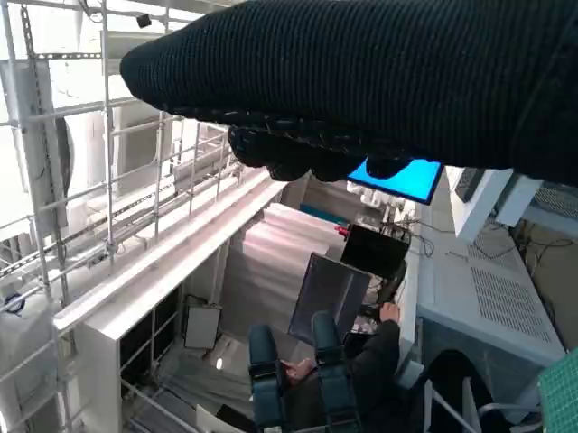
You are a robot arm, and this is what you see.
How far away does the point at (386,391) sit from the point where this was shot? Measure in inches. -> About 55.4 inches.
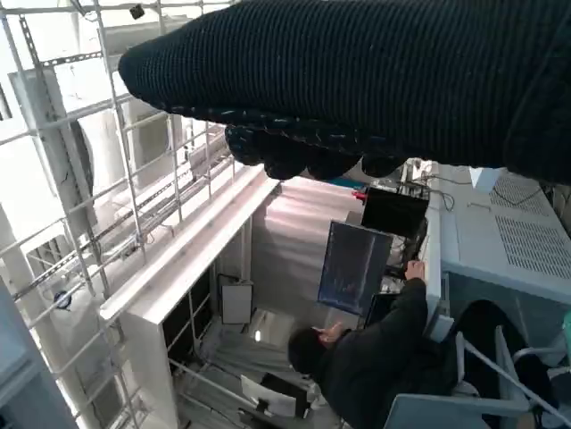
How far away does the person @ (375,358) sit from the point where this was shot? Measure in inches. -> About 44.7 inches.
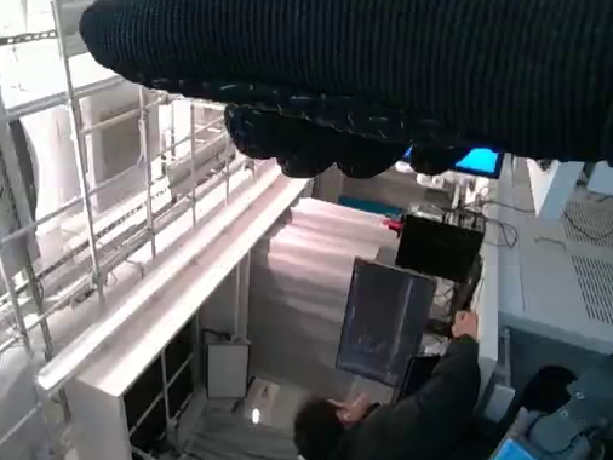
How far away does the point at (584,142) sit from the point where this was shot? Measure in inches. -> About 2.4 inches.
